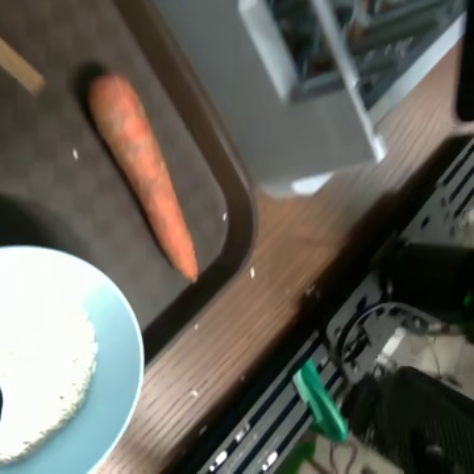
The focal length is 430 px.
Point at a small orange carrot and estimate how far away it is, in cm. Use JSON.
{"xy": [116, 105], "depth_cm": 22.3}
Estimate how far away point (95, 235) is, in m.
0.245
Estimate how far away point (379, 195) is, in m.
0.394
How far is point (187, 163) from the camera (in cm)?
27.6
